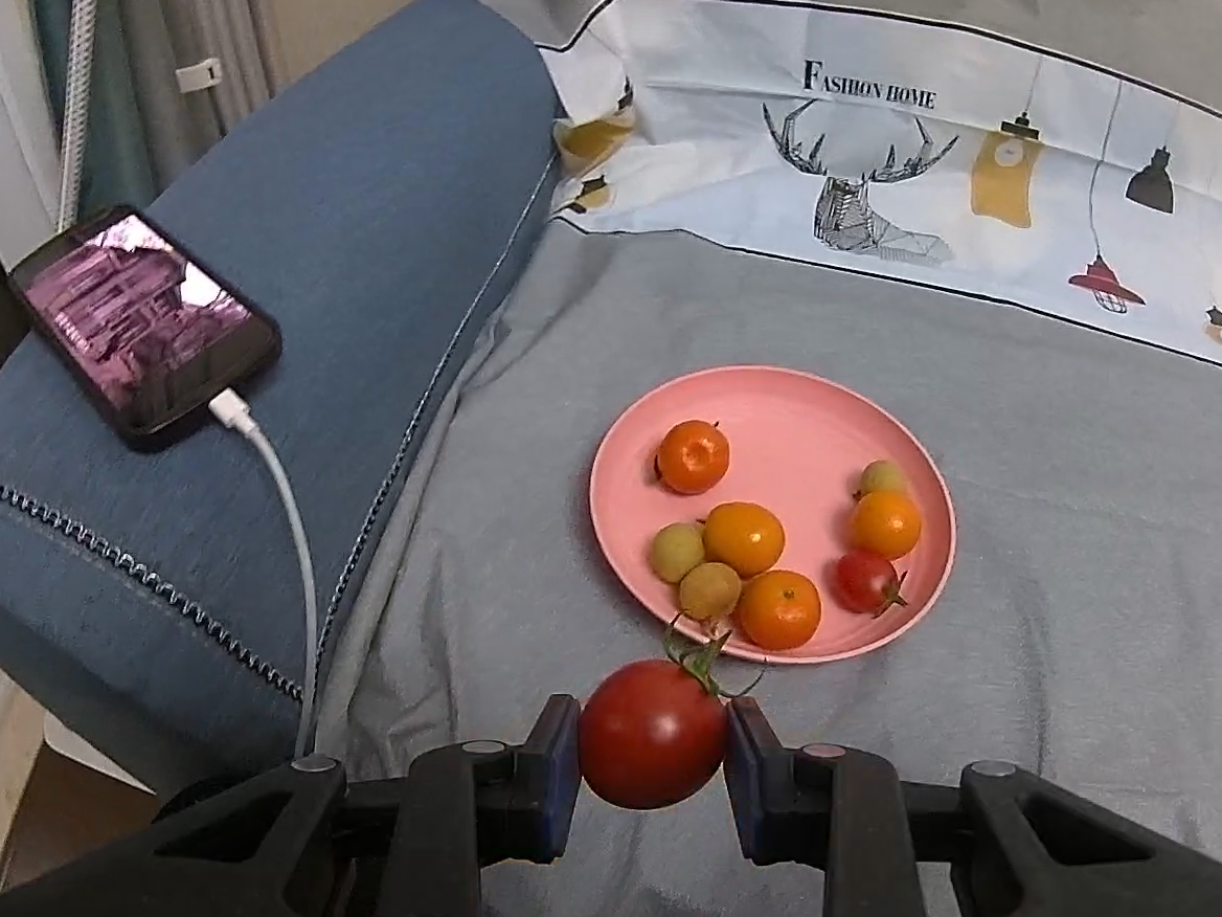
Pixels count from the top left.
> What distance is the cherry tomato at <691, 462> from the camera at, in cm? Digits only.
42.3
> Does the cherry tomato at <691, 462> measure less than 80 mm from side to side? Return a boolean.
True
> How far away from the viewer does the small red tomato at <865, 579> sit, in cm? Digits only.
38.8
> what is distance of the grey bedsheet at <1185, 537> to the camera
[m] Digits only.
0.442
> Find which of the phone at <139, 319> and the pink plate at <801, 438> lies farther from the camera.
pink plate
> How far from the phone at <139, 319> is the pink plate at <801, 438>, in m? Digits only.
0.364
